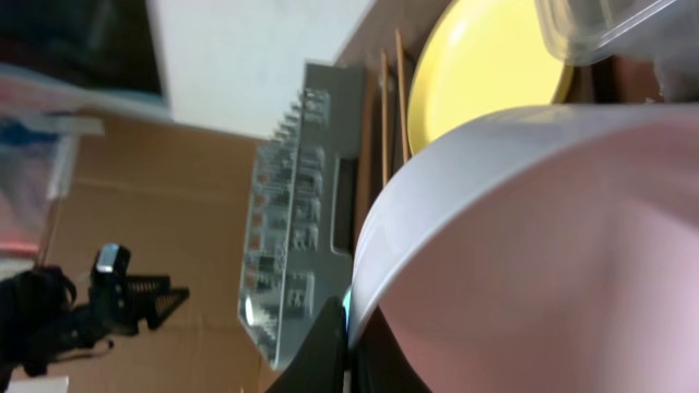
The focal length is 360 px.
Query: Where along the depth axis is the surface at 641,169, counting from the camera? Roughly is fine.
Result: 10 cm
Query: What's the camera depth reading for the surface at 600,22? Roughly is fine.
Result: 14 cm
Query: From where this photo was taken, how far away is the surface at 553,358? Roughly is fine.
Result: 13 cm
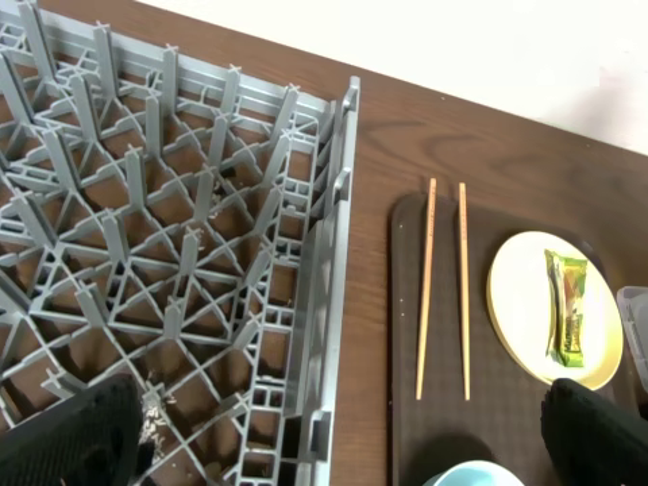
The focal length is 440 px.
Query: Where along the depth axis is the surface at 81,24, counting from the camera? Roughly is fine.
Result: 42 cm
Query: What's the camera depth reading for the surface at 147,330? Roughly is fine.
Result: 35 cm
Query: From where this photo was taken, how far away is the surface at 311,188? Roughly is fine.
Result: 44 cm
